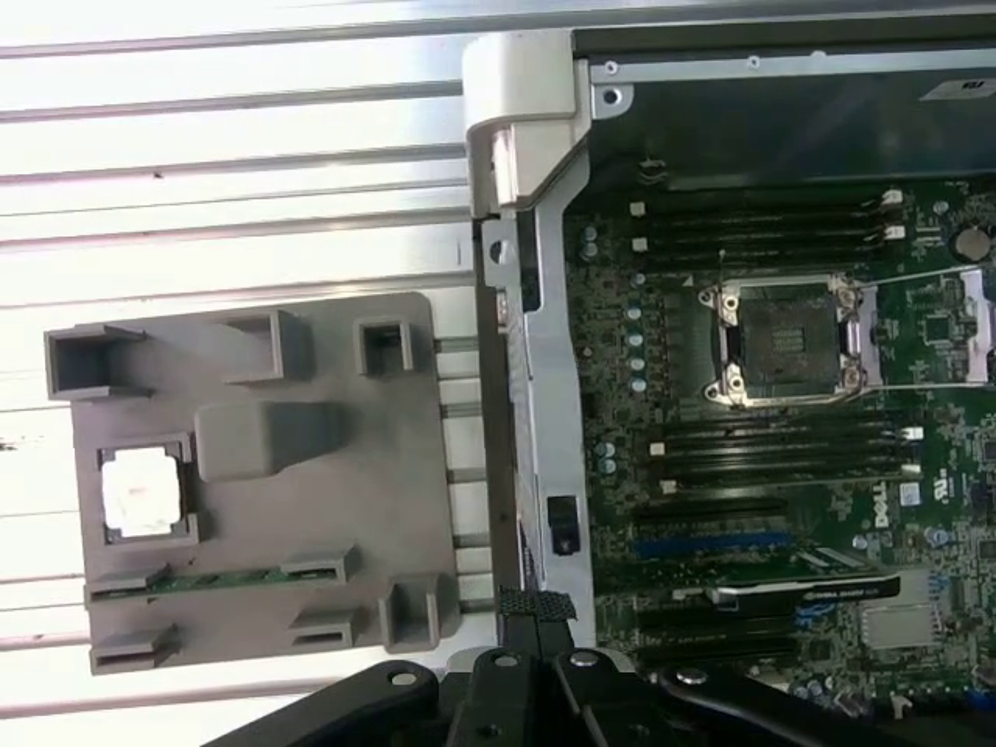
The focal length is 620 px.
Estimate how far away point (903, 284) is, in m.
0.364
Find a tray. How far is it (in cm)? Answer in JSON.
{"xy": [312, 529], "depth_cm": 36.4}
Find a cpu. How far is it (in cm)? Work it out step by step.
Location: (143, 494)
Endpoints: (137, 449), (145, 536)
Span in pixels = sqrt((145 - 137)**2 + (536 - 449)**2) = 87 px
Actual span ~ 5.0 cm
Distance = focal length * actual span / span in pixels = 620 * 5.0 / 87 = 35.6 cm
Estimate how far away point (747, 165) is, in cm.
33.4
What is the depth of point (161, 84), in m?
0.375
